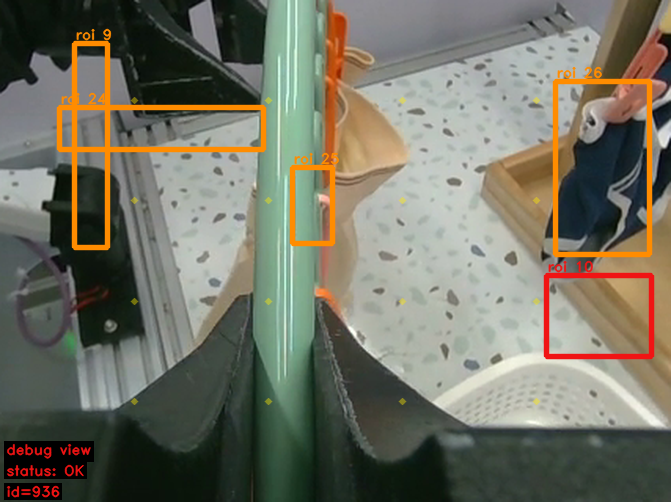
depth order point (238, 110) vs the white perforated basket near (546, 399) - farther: white perforated basket near (546, 399)
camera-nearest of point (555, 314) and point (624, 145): point (624, 145)
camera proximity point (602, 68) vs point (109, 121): point (602, 68)
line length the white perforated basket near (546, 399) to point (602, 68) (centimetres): 33.9
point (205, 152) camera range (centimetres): 84.0
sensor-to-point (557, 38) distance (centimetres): 95.9
